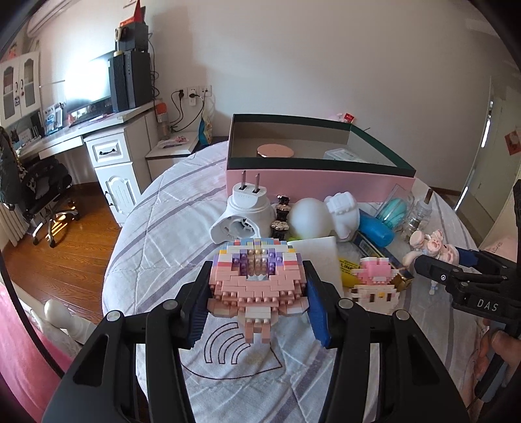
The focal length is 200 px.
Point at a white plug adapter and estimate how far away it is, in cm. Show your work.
Location: (248, 215)
Edge pixels: (227, 203), (270, 227)
Span in pixels = √((270 - 227)² + (227 - 203)²) = 49 px
Real span ≈ 4.3 cm
Depth = focal length × real span / span in pixels = 200 × 4.3 / 49 = 17.6 cm
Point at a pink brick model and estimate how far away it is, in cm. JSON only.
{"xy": [274, 266], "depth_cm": 10.7}
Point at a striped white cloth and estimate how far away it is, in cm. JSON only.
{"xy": [236, 381], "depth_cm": 9.3}
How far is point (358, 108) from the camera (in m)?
1.264
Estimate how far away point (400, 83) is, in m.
1.081
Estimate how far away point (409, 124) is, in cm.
130.7
